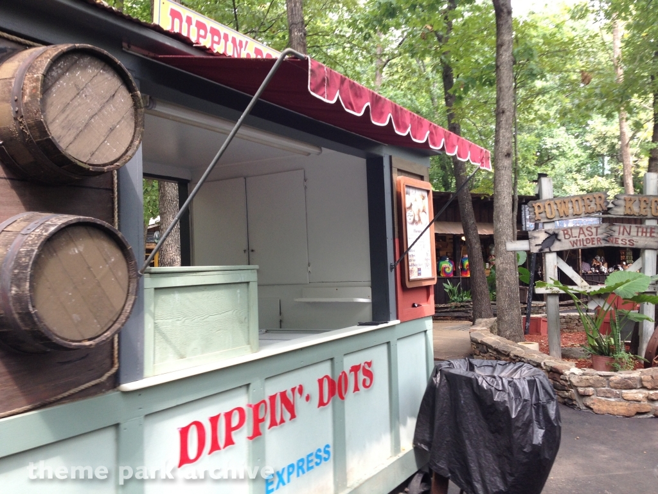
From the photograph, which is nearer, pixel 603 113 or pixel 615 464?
pixel 615 464

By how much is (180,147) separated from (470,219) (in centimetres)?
903

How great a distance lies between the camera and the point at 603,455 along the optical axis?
18.0 feet

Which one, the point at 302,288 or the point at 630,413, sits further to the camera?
the point at 630,413

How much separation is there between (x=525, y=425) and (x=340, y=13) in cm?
1299

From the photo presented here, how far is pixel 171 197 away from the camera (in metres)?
9.36

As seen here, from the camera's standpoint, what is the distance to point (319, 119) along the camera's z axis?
369 cm

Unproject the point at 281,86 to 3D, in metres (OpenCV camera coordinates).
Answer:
(-0.25, -0.85, 2.90)

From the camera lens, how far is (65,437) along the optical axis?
6.75 ft

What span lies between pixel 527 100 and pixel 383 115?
1189cm

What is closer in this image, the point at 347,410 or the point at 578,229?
the point at 347,410

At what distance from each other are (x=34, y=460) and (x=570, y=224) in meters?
8.59

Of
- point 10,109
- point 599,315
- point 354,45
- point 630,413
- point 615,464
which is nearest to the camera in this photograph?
point 10,109

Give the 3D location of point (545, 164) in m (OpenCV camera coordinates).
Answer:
(9.64, -3.68, 24.33)

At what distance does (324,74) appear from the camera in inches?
106

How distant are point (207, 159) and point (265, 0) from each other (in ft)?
28.2

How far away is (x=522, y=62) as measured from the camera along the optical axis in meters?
11.7

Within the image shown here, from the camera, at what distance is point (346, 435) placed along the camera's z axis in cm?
396

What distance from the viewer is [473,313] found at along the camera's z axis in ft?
42.2

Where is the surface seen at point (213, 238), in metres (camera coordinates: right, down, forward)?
(-1.23, -0.09, 5.82)

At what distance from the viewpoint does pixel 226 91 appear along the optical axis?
3.11m

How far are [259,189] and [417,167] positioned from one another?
159 centimetres

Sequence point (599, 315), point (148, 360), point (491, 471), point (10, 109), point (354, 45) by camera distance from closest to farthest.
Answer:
point (10, 109), point (148, 360), point (491, 471), point (599, 315), point (354, 45)
